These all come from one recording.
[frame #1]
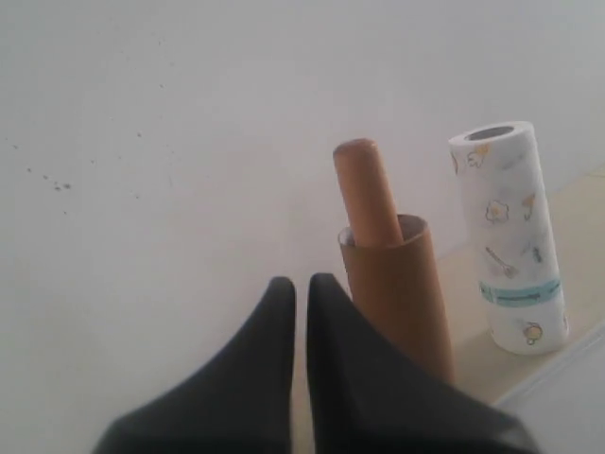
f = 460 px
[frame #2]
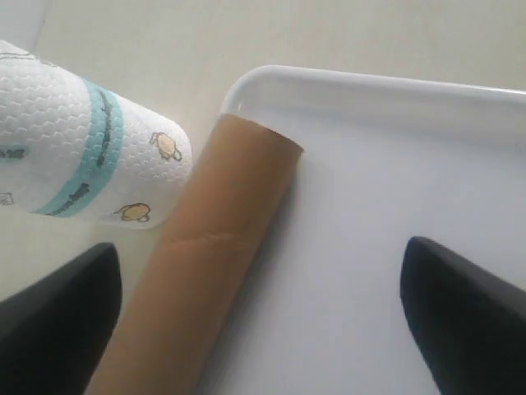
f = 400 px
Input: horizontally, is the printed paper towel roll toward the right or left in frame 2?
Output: left
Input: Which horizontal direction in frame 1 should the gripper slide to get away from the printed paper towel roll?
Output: left
